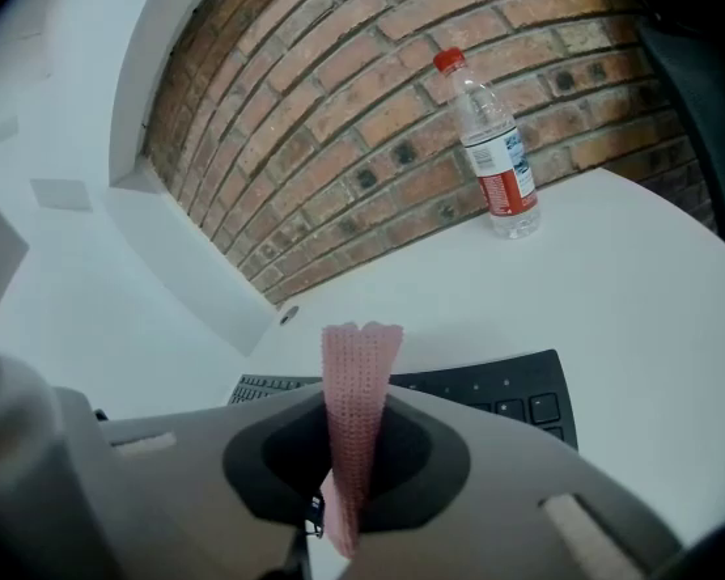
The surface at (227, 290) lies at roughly 0.56 m from the camera.
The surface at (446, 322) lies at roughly 0.20 m from the camera.
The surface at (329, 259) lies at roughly 0.46 m from the camera.
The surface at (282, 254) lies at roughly 0.49 m from the camera.
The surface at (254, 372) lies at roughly 0.38 m from the camera.
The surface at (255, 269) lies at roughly 0.55 m from the camera.
